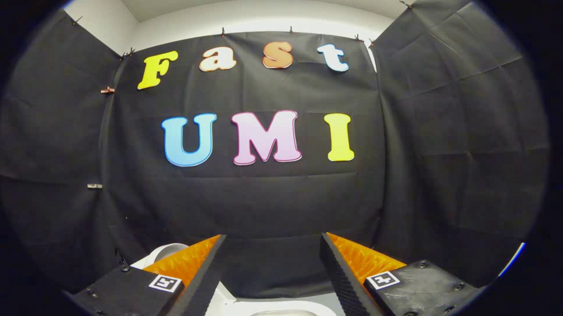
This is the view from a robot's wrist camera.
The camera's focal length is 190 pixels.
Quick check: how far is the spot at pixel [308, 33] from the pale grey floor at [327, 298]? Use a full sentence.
The estimated distance from the pale grey floor at [327, 298] to the spot at pixel [308, 33] is 84.2in.

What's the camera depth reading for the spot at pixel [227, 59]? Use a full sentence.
From where the picture was taken, the spot at pixel [227, 59] is about 40.7in away.

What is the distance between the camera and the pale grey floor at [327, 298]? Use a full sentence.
The range from the camera to the pale grey floor at [327, 298] is 34.7in.

